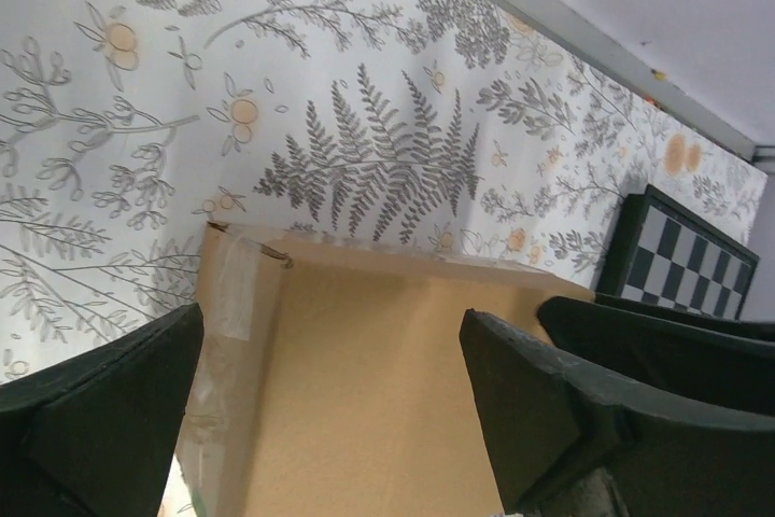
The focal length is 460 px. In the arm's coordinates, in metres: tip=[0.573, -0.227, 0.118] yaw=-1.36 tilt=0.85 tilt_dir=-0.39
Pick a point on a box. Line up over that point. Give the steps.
Box: at (332, 431)
Spot straight below the gripper: (330, 320)
Gap right in the image ≈ 0.002 m
Gap up in the image ≈ -0.040 m
Image right, in the arm's axes = (cos(yaw), sin(yaw)) = (cos(-1.36), sin(-1.36)) = (0.209, -0.978)
Image up, in the arm's axes = (-sin(yaw), cos(yaw)) = (0.978, 0.209)
Move = gap right * image right + gap up * image up = 0.002 * (0.209, -0.978) + (-0.040) * (0.978, 0.209) = (-0.039, -0.010) m
New position = tip + move = (0.573, -0.227) + (-0.039, -0.010) = (0.534, -0.237) m
Distance to move = sqrt((-0.039)^2 + (-0.010)^2) = 0.040 m
Lined up to begin with (within 0.02 m)? 0.040 >= 0.02, so no
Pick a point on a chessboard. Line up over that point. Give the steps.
Chessboard: at (677, 266)
Spot straight below the gripper: (330, 320)
Gap right in the image ≈ 0.442 m
Gap up in the image ≈ -0.043 m, after correcting for the viewing angle (in raw pixels, the point is above the landing spot)
Image right, in the arm's axes = (cos(yaw), sin(yaw)) = (cos(-1.36), sin(-1.36)) = (0.209, -0.978)
Image up, in the arm's axes = (-sin(yaw), cos(yaw)) = (0.978, 0.209)
Move = gap right * image right + gap up * image up = 0.442 * (0.209, -0.978) + (-0.043) * (0.978, 0.209) = (0.050, -0.441) m
New position = tip + move = (0.573, -0.227) + (0.050, -0.441) = (0.623, -0.668) m
Distance to move = sqrt(0.050^2 + (-0.441)^2) = 0.444 m
Lined up to begin with (within 0.02 m)? 0.444 >= 0.02, so no
